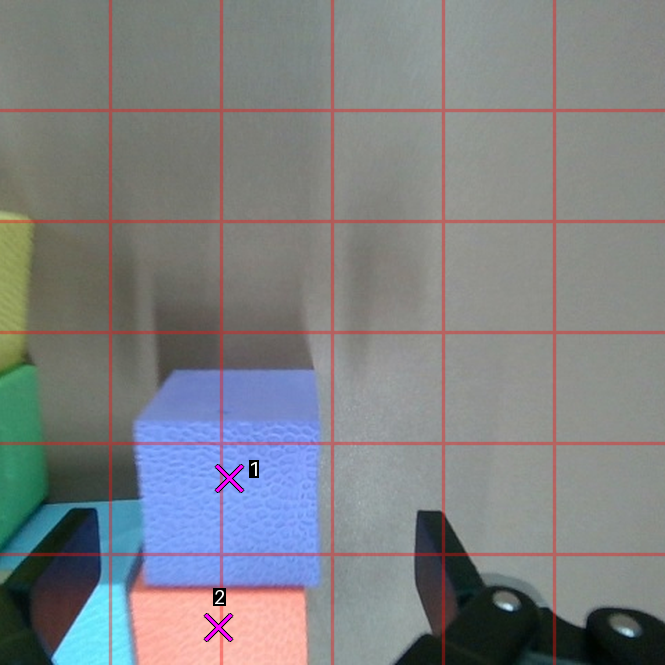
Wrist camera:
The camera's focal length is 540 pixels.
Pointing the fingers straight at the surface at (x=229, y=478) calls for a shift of 0.8 centimeters to the left and 2.0 centimeters up.
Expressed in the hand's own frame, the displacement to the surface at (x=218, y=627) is 1.3 centimeters to the left, 3.2 centimeters down and 0.6 centimeters forward.
